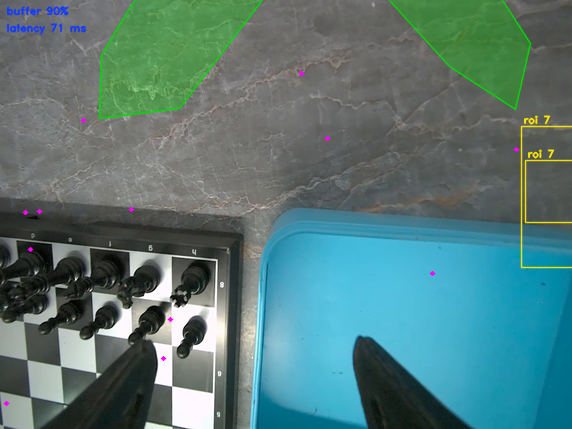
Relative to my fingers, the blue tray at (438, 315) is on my right.
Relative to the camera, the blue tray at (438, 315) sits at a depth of 15.8 cm.
